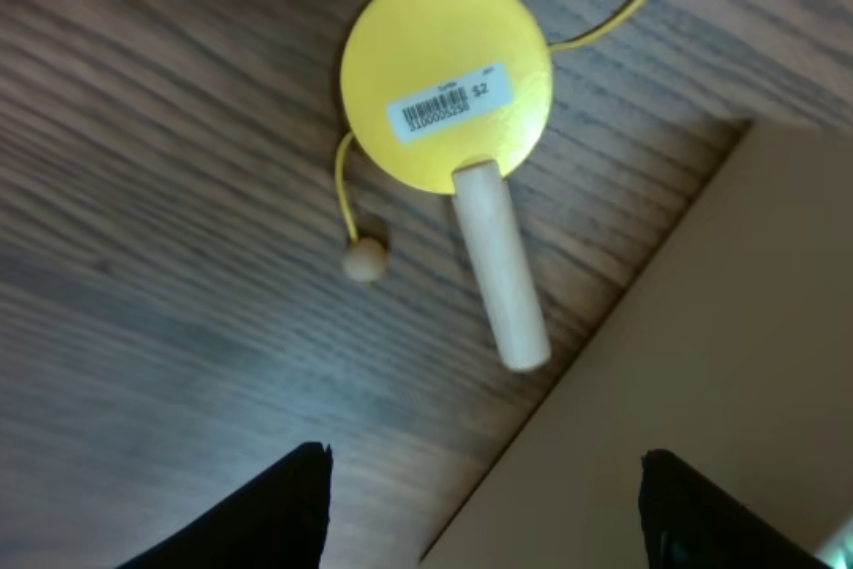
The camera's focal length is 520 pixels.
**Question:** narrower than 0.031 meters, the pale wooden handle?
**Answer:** yes

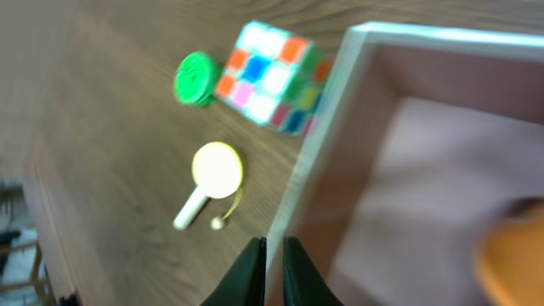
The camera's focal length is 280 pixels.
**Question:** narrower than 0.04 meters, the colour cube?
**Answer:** no

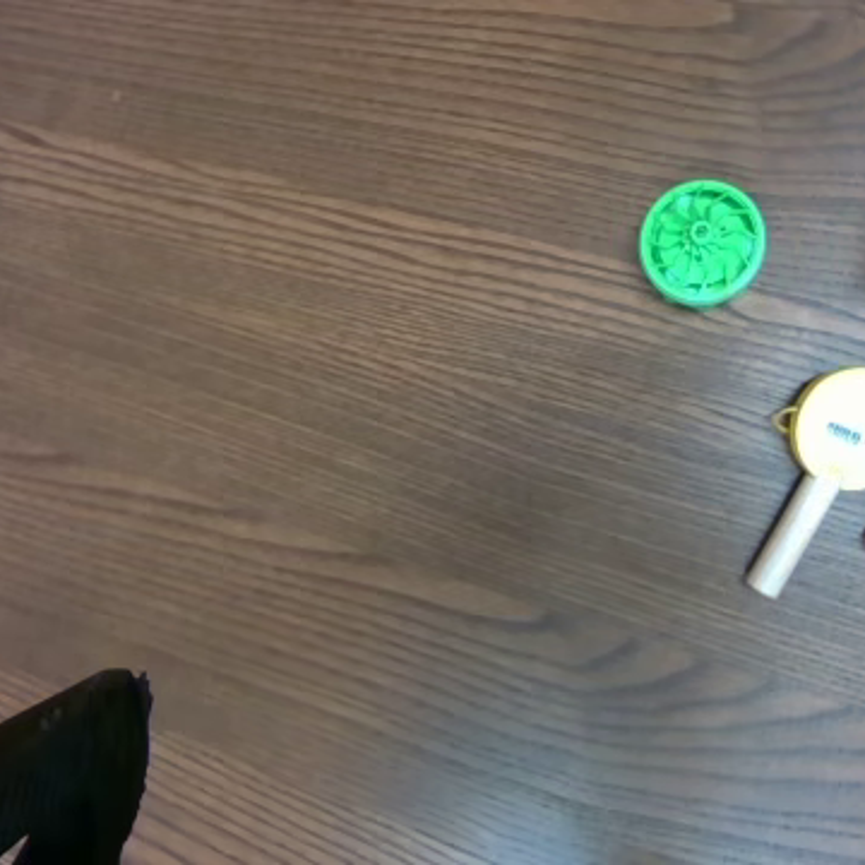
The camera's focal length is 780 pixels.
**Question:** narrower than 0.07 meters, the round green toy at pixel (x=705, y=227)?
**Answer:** yes

